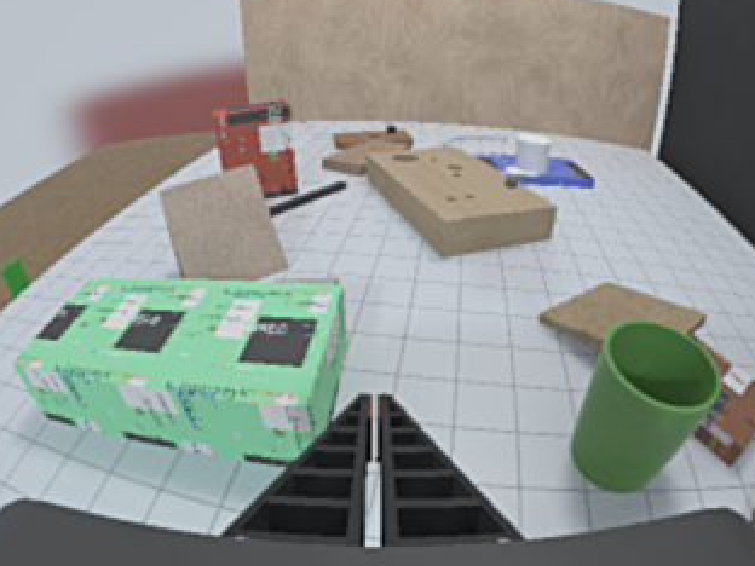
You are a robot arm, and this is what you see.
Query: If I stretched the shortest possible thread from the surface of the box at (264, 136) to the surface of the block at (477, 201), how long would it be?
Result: ~8.1 cm
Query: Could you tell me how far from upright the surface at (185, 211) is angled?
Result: ~37°
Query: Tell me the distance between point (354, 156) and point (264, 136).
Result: ~14.2 cm
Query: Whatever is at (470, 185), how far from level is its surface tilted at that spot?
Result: ~0°
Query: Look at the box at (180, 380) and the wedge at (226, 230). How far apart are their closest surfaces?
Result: ~3.8 cm
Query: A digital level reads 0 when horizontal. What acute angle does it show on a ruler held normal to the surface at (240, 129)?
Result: ~0°
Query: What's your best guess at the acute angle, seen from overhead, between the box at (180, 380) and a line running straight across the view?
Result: ~6°
